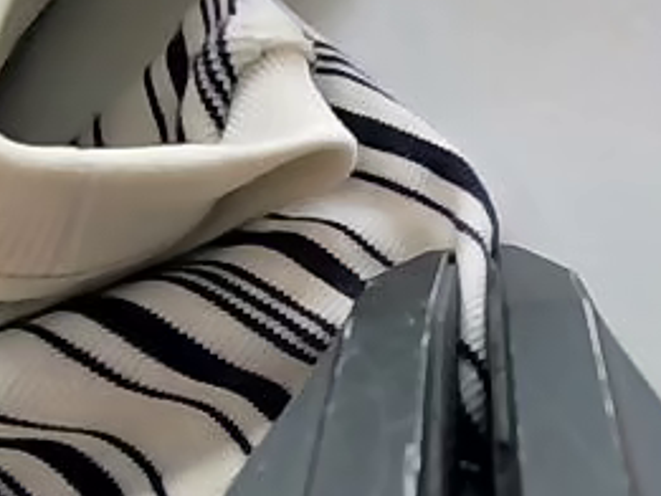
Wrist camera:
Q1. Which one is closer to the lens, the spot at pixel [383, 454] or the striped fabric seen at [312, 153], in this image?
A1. spot at pixel [383, 454]

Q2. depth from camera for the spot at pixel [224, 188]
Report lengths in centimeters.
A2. 9.9

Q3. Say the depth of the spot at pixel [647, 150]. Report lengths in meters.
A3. 0.099

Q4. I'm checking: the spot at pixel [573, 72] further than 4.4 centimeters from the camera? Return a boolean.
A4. true

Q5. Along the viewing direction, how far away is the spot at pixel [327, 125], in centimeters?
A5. 9.9

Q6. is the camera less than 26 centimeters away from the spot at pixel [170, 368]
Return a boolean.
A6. true

